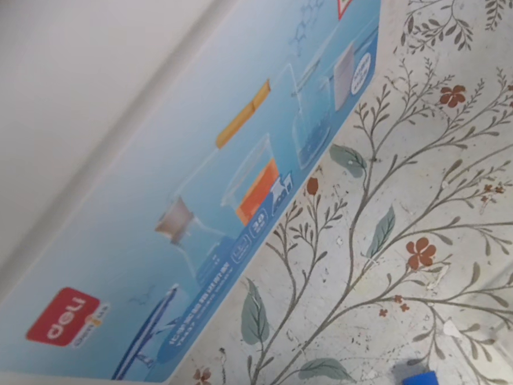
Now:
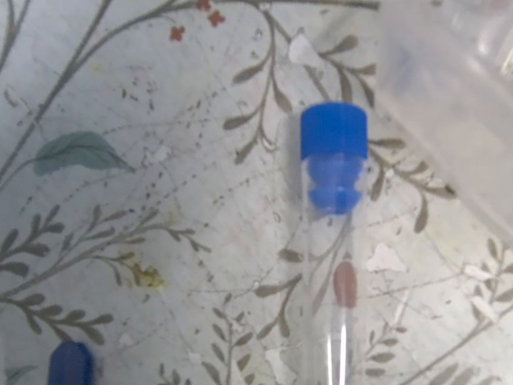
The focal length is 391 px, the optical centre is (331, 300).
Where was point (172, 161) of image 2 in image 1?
[377, 379]
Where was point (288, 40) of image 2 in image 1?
[442, 322]
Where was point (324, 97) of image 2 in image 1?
[462, 354]
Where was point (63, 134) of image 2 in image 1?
[317, 358]
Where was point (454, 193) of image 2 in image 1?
out of view
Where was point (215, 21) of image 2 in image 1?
[403, 308]
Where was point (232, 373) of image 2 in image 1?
out of view
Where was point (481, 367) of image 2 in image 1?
out of view
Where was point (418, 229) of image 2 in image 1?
out of view
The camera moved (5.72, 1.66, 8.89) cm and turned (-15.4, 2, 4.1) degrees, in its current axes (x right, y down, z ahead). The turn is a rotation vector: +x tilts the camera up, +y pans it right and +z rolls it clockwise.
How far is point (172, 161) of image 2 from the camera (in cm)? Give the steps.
Match in image 1: (377, 379)
Lens distortion: small, but non-square pixels can throw off triangulation
Depth by eye: about 10.1 cm
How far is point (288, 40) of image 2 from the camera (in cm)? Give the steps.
Match in image 1: (442, 322)
Lens distortion: small, but non-square pixels can throw off triangulation
Depth by eye: about 9.8 cm
